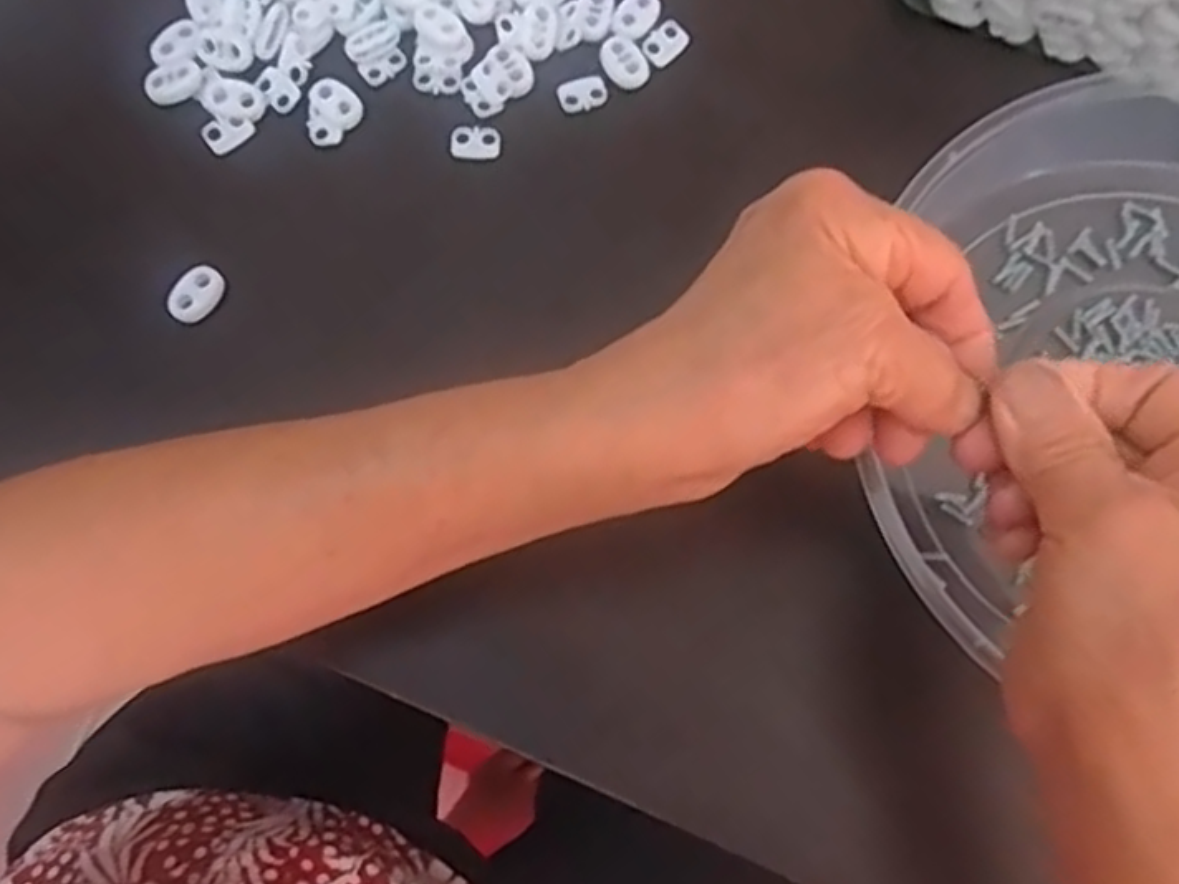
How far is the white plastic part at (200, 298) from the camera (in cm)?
35.6
